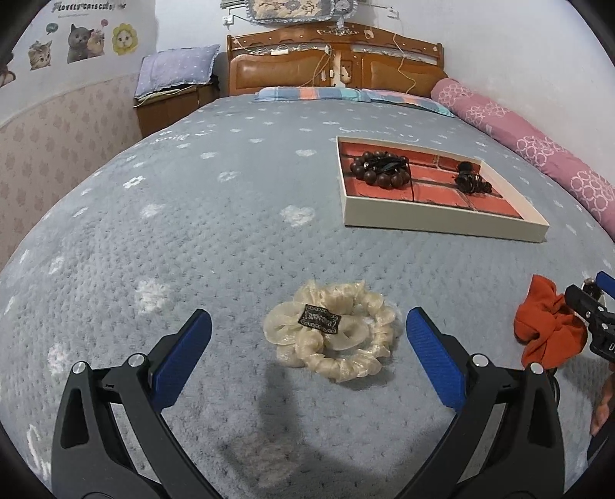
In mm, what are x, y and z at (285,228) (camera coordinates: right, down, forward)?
(-23, -16, 248)

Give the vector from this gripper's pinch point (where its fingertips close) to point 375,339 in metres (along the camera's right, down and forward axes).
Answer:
(0.045, 0.027, 0.012)

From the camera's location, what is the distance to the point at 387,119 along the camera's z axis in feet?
2.607

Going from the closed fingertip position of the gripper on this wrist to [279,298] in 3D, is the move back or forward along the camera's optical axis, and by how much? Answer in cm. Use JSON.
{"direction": "forward", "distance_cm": 5.0}

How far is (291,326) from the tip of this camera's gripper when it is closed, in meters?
0.027

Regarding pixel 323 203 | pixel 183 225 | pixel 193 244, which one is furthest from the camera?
pixel 323 203

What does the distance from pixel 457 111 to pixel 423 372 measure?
66.12 inches

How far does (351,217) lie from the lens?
243 mm

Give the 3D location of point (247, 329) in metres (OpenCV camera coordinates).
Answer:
(-0.043, 0.061, 0.158)

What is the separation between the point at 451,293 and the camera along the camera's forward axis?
18.1 centimetres

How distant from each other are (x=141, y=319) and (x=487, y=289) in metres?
0.312

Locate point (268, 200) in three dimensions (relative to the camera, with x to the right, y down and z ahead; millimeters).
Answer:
(-49, -56, 293)

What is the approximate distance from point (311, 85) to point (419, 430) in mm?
1870

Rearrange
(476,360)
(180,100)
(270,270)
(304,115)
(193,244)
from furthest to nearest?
(180,100)
(304,115)
(193,244)
(270,270)
(476,360)

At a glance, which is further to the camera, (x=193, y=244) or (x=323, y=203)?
(x=323, y=203)

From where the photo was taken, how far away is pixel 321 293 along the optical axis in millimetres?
155

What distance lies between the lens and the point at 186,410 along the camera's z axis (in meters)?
0.106

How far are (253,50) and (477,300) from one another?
208.2 cm

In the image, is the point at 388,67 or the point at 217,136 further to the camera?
the point at 388,67

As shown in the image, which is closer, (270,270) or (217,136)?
(270,270)

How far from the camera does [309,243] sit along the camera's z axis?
0.761ft

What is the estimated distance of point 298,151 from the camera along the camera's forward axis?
44.0 cm

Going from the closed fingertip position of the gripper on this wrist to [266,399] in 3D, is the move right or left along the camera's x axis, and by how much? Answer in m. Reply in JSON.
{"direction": "left", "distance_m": 0.025}

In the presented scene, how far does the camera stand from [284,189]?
1.035ft

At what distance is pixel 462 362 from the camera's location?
0.213 feet

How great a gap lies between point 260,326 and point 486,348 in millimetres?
179

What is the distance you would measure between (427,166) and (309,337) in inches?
16.09
